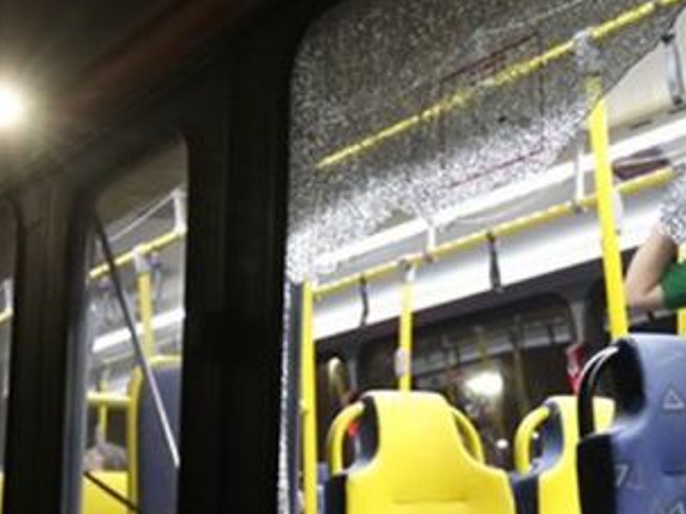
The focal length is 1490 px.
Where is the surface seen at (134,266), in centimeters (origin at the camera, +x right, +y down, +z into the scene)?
(-44, 2, 331)

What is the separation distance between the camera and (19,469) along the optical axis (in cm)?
351

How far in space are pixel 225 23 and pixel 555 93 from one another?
698mm

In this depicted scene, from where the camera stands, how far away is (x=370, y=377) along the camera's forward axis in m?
5.28

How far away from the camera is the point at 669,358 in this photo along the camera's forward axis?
7.92 ft

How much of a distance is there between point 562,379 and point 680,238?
10.4 feet

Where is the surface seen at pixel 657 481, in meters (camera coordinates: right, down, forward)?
(0.50, 0.36, 2.32)

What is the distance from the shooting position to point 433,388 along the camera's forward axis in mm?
5407

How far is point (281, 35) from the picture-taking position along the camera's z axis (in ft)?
8.48

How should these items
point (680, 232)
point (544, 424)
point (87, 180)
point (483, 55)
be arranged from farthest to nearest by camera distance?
1. point (544, 424)
2. point (87, 180)
3. point (483, 55)
4. point (680, 232)

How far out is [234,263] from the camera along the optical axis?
8.66 ft

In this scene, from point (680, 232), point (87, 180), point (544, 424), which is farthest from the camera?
point (544, 424)

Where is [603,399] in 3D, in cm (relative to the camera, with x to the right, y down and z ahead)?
(68, 37, 387)

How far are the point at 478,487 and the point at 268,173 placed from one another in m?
1.38

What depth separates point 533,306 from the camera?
5.25m

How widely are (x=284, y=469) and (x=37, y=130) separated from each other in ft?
4.77

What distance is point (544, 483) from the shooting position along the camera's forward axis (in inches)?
134

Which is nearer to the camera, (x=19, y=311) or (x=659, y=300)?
(x=659, y=300)

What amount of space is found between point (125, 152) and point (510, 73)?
1.05 m

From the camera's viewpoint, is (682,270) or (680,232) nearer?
(680,232)

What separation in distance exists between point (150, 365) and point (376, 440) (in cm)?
74

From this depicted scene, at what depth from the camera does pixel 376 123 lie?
2540mm
